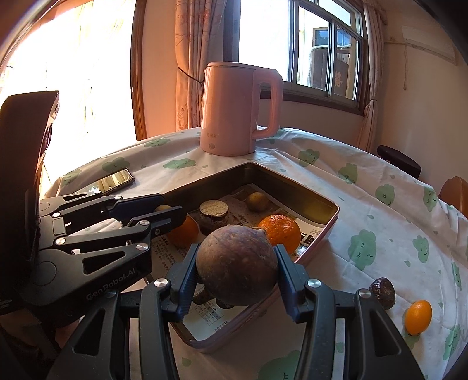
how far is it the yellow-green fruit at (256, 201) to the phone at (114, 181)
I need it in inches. Close to 10.6 in.
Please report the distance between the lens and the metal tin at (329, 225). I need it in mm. That's 158 mm.
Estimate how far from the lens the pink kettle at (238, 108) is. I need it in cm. About 34.6 cm from the camera.
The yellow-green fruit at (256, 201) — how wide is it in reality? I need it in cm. Somewhere near 2.7 cm.
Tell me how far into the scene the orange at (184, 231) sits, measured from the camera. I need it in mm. Looks like 173 mm.
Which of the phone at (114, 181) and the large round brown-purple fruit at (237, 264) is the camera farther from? Looks like the phone.
